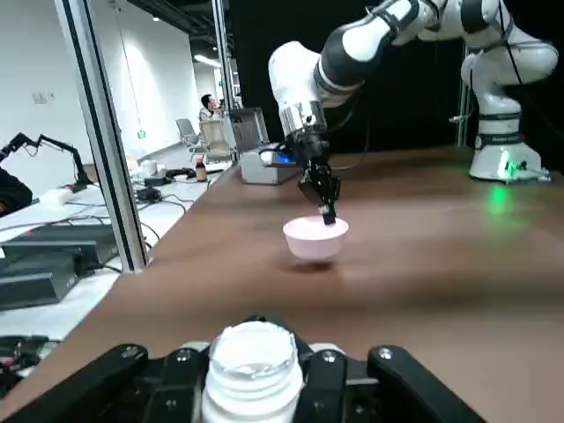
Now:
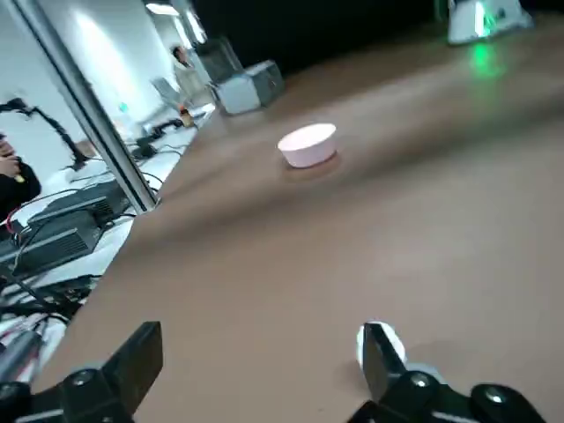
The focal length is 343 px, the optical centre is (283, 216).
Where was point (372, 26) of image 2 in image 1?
[397, 134]
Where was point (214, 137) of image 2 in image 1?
[224, 202]
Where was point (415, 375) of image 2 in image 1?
on the gripper
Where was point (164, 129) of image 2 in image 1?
[176, 177]
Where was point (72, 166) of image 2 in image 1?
[72, 186]
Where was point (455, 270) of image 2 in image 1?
out of view
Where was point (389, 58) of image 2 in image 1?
[409, 171]
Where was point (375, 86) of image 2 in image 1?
[394, 198]
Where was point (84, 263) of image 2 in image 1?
[44, 316]
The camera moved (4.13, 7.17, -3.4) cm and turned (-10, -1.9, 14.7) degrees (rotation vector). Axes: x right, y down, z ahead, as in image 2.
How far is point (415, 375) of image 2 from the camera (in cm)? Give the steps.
Match in image 1: it moves with the camera, so can't triangulate
Depth ≈ 9.7 cm
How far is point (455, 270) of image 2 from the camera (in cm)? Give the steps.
Match in image 1: out of view, so can't triangulate
Depth ≈ 33.5 cm
